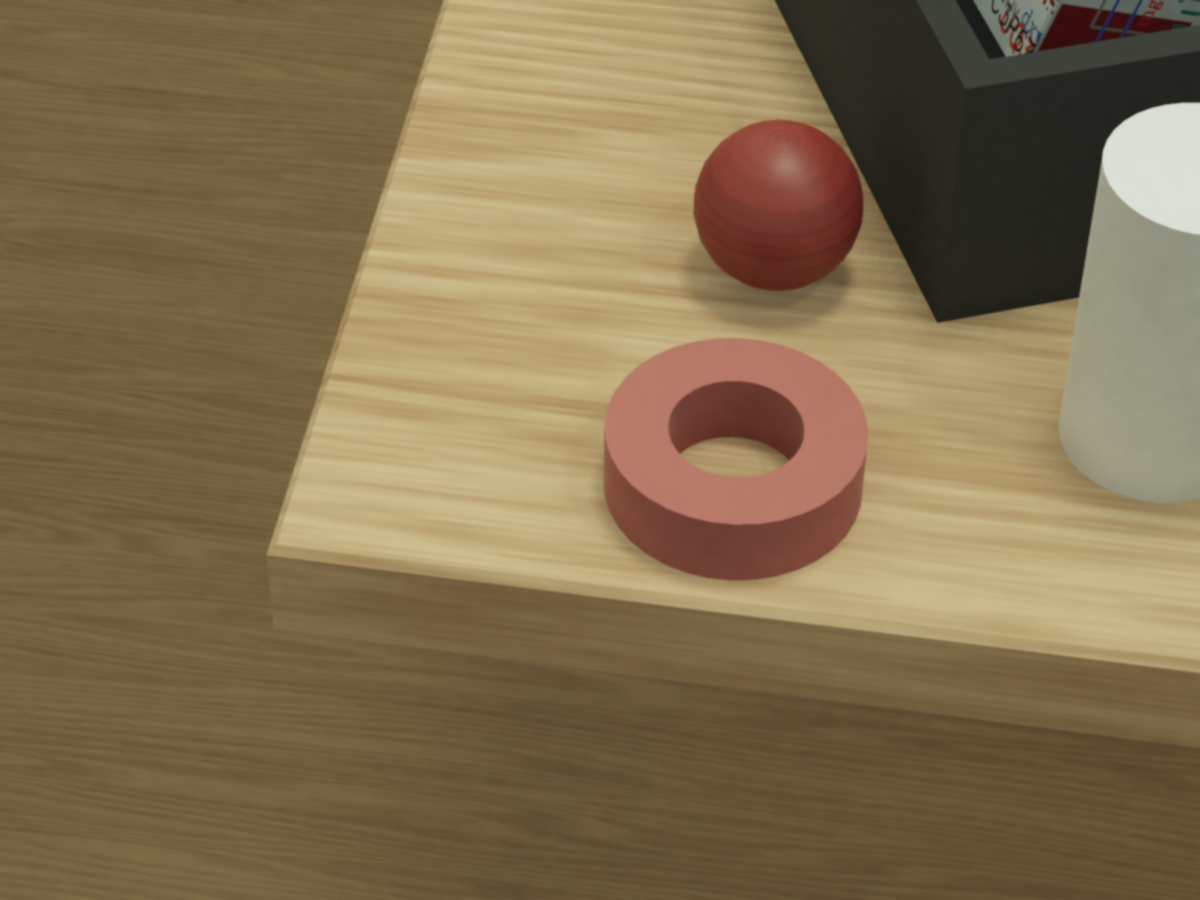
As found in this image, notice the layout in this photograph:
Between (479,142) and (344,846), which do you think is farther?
(344,846)

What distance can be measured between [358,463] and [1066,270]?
185mm

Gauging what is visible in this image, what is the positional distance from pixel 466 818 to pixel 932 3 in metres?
0.789

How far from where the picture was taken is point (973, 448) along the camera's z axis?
0.746 m

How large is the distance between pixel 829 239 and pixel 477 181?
105 millimetres

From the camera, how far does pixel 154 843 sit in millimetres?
1456

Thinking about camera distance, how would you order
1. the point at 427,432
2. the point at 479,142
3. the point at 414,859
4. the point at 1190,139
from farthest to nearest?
1. the point at 414,859
2. the point at 479,142
3. the point at 427,432
4. the point at 1190,139

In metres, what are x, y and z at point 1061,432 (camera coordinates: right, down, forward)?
(0.112, -0.004, 0.746)

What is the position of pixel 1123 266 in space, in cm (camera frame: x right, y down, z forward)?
(11.7, -4.1, 69.2)

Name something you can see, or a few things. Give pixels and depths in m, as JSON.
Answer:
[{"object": "ball", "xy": [778, 205], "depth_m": 0.754}]

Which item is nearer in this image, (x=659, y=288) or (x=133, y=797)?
(x=659, y=288)

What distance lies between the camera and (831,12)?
0.818 m

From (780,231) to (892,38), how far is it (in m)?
0.059

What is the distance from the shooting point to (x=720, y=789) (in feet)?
4.863

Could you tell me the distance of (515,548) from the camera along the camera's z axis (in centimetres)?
72.1

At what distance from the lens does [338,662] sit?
1536 millimetres

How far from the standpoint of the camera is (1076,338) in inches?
28.54

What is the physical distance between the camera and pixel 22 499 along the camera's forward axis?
5.288 ft
